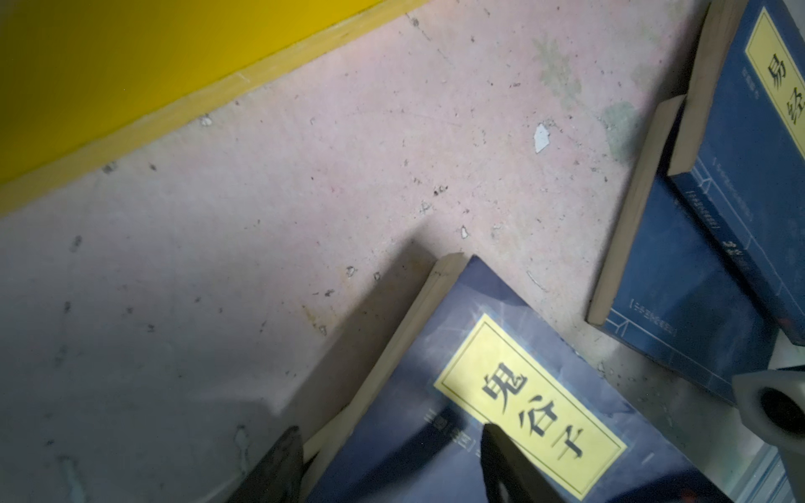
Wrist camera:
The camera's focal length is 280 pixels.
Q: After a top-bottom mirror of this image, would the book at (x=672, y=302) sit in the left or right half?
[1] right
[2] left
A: [1] right
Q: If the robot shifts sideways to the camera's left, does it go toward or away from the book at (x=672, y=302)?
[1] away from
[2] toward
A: [1] away from
